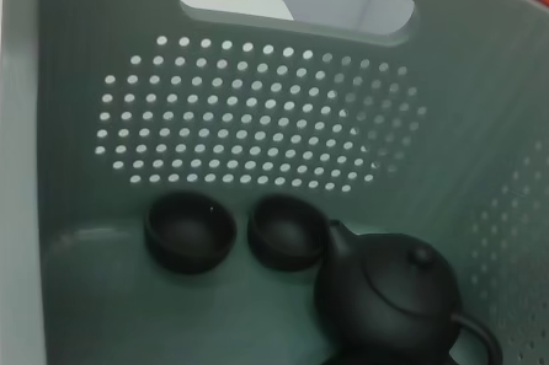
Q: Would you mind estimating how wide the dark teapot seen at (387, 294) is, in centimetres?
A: 6.2 centimetres
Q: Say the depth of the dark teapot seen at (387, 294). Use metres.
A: 0.378 metres
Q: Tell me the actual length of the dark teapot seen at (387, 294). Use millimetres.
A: 88 millimetres
